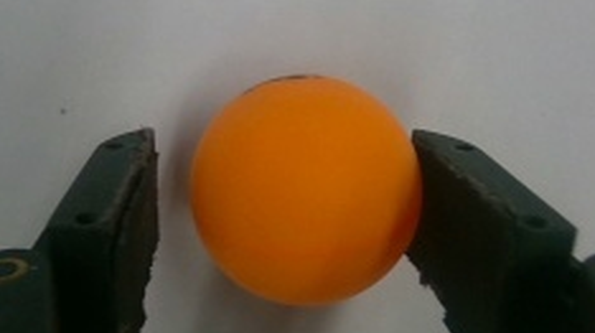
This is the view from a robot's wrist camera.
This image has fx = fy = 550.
Prompt: Judging by the image, how wide do you think the orange ball is? A rough figure will do.
Response: 35 mm

Prompt: Estimate the distance between the camera and the orange ball. A rough figure will do.
Response: 79 mm

